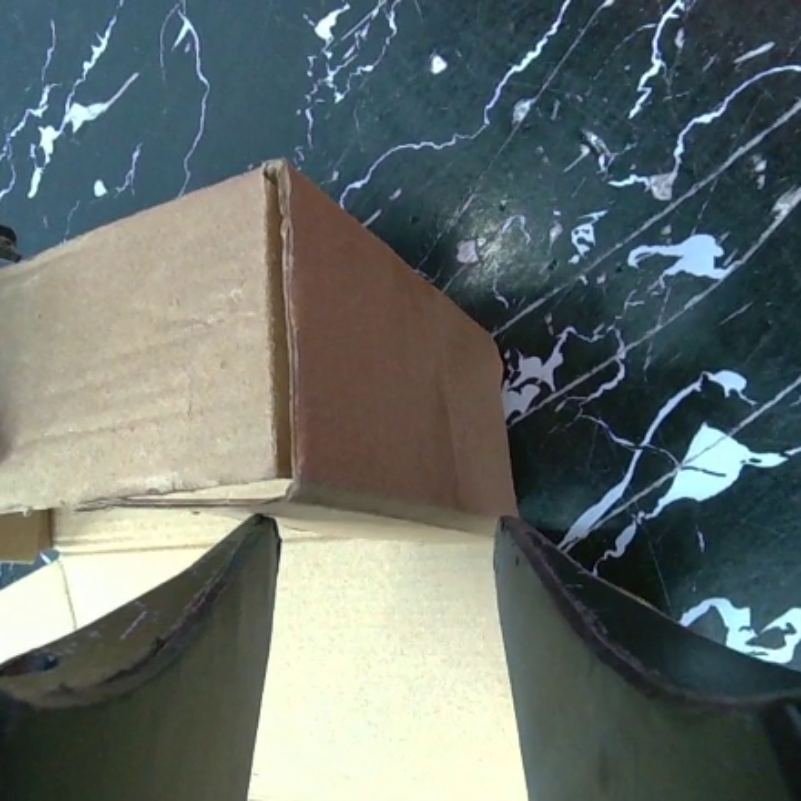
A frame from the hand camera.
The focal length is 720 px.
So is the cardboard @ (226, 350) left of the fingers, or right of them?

left

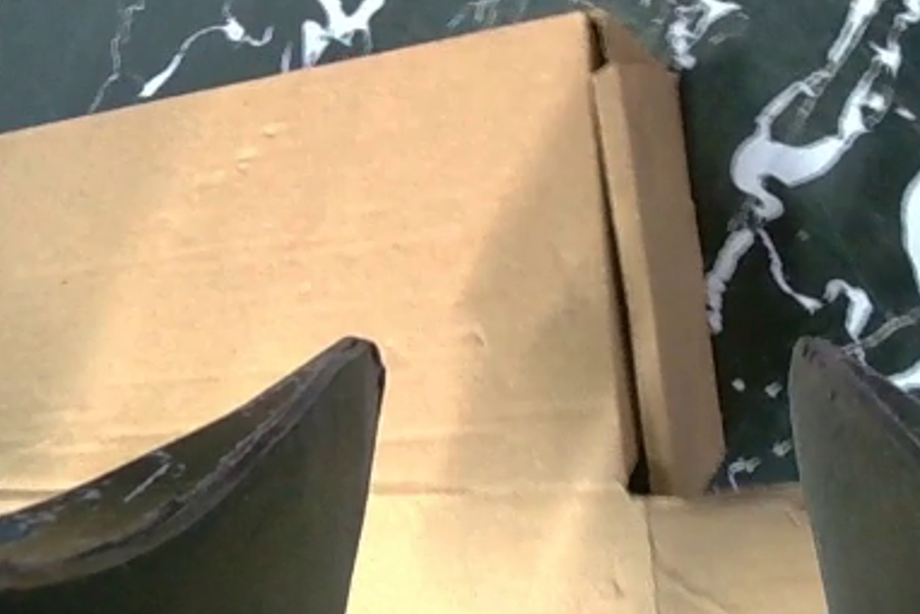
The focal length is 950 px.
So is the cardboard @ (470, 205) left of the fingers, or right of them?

left

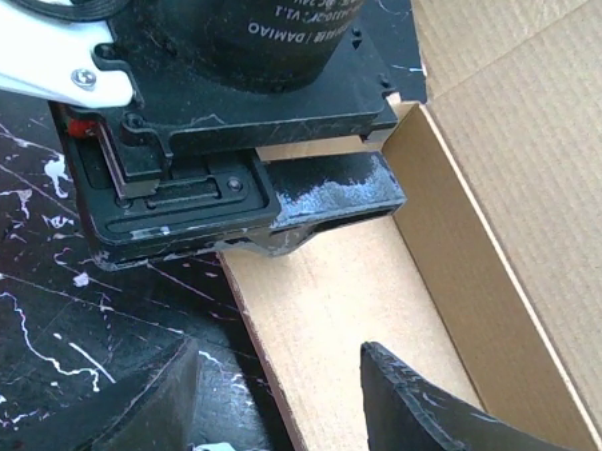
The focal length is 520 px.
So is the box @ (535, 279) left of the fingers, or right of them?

right

